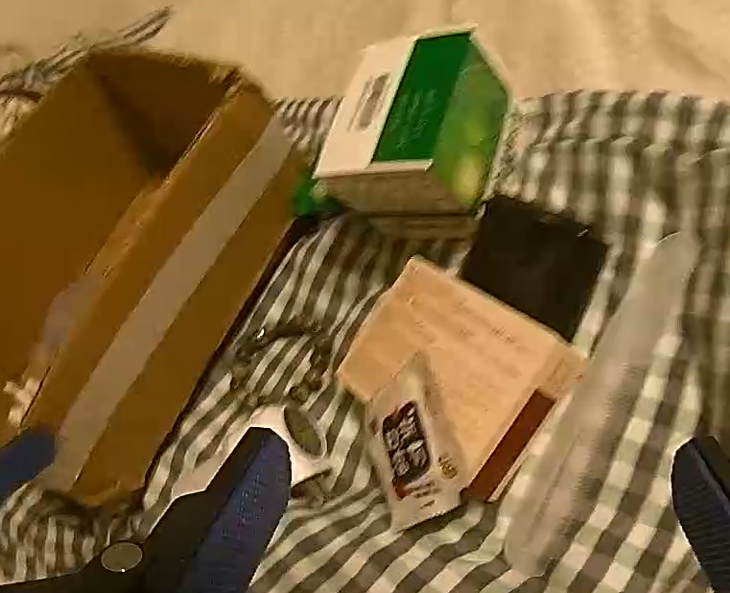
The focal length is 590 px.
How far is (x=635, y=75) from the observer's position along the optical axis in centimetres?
30.1

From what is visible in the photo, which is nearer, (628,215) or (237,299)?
(628,215)

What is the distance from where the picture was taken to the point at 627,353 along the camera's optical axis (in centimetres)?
23.2

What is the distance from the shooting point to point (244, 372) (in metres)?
0.381

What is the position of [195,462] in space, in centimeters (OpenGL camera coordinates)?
(-10.9, -10.2, -35.2)

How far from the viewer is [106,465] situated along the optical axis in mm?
324

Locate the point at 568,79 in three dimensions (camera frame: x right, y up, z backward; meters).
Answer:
(0.119, 0.133, -0.327)

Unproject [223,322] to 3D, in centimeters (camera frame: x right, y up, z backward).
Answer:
(-9.2, -1.7, -37.7)

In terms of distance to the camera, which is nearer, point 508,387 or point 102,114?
point 508,387

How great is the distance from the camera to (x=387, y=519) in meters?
0.258

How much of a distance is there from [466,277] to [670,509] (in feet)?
0.453

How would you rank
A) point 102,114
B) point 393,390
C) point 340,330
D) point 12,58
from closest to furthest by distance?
point 393,390
point 340,330
point 102,114
point 12,58

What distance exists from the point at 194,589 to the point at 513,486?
0.186m

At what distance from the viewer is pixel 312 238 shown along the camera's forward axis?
41.1 cm

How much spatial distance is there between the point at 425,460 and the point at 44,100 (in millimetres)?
424

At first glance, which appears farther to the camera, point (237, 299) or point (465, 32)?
point (237, 299)

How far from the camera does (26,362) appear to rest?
19.24 inches

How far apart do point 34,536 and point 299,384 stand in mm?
264

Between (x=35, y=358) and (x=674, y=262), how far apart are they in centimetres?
52.2

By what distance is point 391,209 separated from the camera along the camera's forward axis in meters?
0.316

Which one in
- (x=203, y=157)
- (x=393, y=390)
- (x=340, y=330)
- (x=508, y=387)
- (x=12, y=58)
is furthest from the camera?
(x=12, y=58)

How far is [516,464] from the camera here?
0.778ft

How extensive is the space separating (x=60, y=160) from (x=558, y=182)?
412mm
